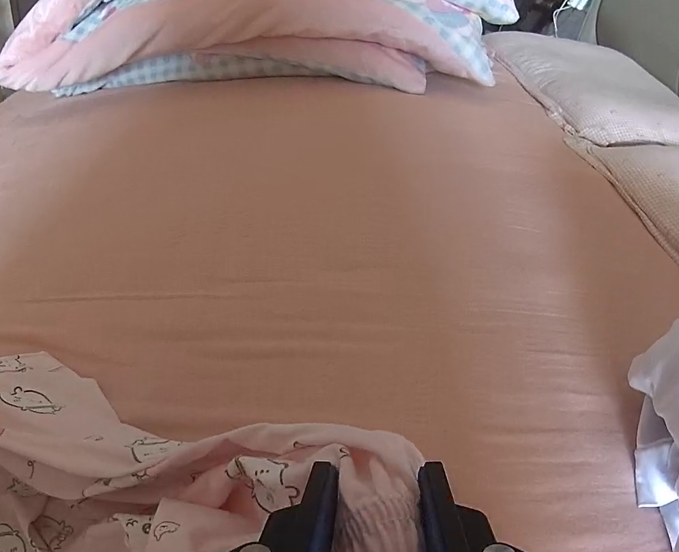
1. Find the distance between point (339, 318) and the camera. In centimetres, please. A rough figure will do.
29 cm or so.
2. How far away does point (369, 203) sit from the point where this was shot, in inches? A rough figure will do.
15 in or so.
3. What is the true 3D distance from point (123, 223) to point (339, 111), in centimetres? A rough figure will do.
Approximately 32 cm.
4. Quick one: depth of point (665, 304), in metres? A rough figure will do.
Maybe 0.31 m.
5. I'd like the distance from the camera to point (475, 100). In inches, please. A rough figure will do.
Estimated at 25 in.
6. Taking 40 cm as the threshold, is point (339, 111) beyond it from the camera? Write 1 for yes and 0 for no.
1
